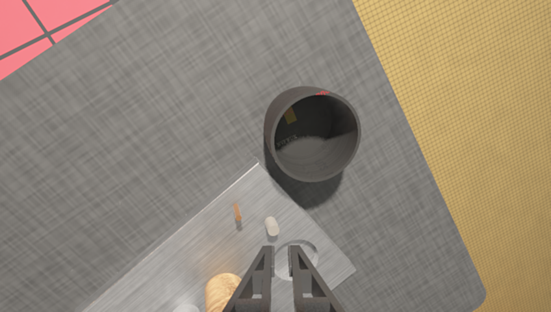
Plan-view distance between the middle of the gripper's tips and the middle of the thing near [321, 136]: 50 mm
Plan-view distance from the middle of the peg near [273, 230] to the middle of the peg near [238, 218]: 31 mm
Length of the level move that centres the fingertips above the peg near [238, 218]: 42 mm
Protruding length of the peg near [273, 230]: 14 mm
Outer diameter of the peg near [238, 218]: 4 mm
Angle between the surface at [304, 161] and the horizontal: 82 degrees
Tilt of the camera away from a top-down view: 23 degrees
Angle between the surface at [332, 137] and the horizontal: 80 degrees
